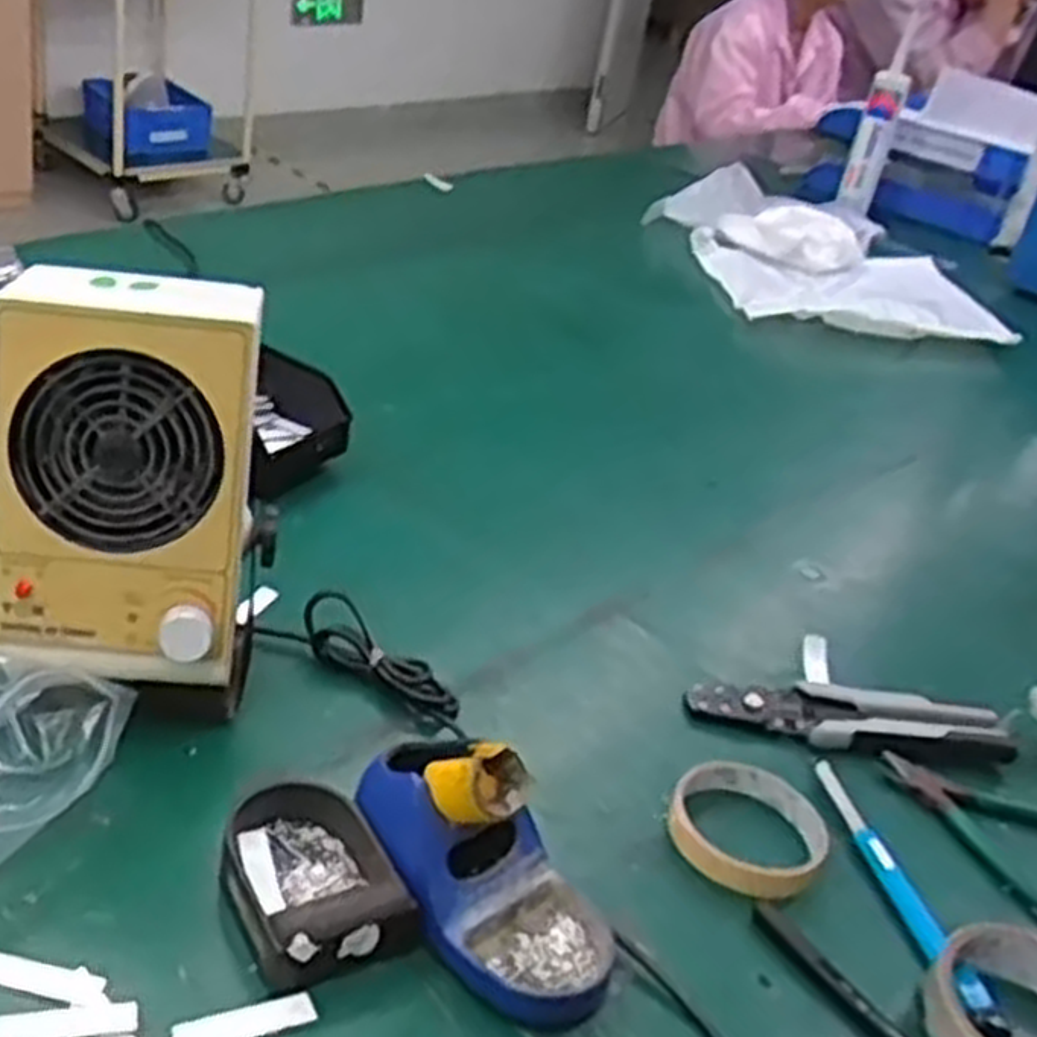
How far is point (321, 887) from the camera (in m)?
0.579
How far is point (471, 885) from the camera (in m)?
0.545
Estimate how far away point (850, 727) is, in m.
0.752
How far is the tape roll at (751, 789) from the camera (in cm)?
66.8
